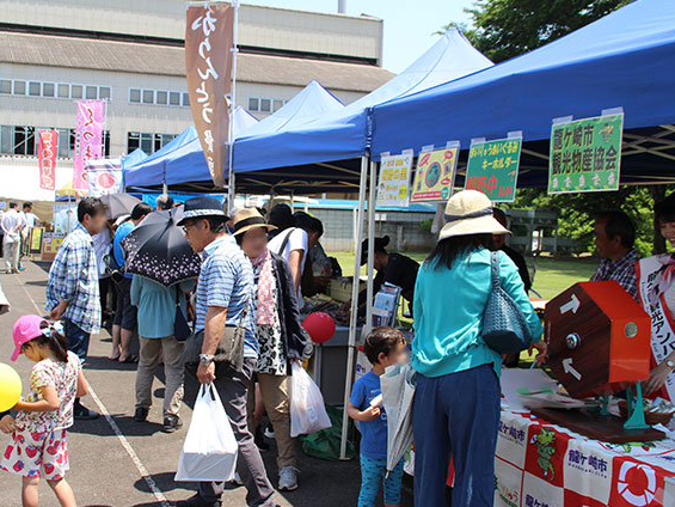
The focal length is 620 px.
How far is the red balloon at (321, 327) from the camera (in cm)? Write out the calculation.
Opposite edges: (311, 313), (329, 340)
True size ≈ 25.3 cm
Size in the image = √((329 - 311)² + (340 - 313)²) = 32 px
Depth = focal length · true size / size in the image = 620 · 25.3 / 32 = 490.2 cm
